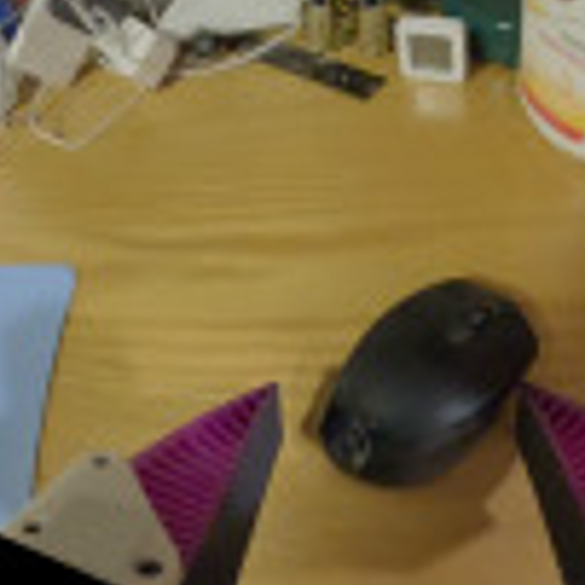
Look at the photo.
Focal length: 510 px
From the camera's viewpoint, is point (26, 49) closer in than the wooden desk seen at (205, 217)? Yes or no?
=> No
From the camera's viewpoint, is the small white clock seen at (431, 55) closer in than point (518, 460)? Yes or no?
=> No
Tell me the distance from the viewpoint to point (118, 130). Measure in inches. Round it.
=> 14in
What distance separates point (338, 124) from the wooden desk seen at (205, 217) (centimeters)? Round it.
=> 10cm
